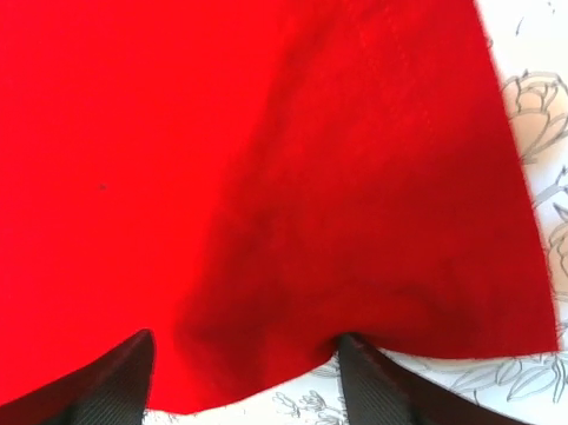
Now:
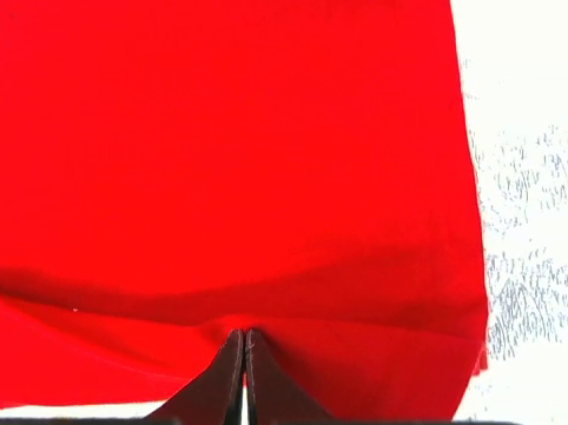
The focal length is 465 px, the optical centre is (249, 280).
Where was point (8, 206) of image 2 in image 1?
out of view
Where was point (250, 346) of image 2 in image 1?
on the gripper
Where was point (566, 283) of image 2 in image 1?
out of view
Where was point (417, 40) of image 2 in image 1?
out of view
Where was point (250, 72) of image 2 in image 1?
out of view
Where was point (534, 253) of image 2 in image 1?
out of view
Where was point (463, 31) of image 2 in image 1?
out of view
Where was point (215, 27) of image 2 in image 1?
out of view
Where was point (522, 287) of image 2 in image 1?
out of view
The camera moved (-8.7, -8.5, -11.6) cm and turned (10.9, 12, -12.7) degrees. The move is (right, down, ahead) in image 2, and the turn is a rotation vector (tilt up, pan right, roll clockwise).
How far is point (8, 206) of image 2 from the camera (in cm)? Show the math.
In image 1: out of view, so can't triangulate
Depth: about 24.7 cm
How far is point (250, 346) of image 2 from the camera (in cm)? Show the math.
In image 1: it moves with the camera, so can't triangulate
Depth: about 12.7 cm
